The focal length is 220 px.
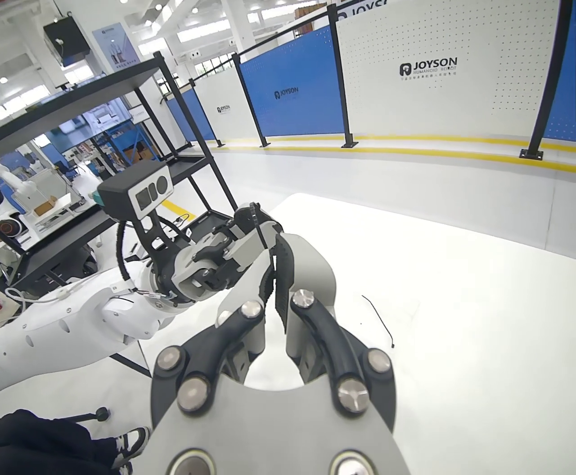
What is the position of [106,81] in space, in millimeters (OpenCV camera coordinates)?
(-521, -473, 608)

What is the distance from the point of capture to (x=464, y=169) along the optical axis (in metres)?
1.522

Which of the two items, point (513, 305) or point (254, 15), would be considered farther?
point (254, 15)

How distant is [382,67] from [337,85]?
51.4cm

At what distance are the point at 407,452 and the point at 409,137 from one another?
8.050 feet

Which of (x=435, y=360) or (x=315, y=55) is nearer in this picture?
(x=435, y=360)

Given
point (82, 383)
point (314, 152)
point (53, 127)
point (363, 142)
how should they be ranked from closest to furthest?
point (53, 127), point (82, 383), point (363, 142), point (314, 152)

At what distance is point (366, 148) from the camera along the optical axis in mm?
2280

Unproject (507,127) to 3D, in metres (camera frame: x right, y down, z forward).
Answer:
(1.709, -0.851, 1.513)

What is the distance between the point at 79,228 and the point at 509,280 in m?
1.138

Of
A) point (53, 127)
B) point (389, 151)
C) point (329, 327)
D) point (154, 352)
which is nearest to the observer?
point (329, 327)

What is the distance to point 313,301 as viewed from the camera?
3.33 inches

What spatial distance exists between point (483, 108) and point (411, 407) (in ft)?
7.396

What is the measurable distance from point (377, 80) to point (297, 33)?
3.848 ft

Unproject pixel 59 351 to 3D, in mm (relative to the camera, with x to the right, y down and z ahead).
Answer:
(-266, 133, 249)

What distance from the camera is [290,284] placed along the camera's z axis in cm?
9.7

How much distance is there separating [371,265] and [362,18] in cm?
236.6

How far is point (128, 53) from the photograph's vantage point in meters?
2.996

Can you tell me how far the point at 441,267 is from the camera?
0.376 meters

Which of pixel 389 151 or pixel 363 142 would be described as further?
pixel 363 142

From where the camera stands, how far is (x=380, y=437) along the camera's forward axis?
5.3 centimetres

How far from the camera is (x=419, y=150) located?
1.891 m

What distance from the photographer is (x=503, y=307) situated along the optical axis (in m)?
0.300
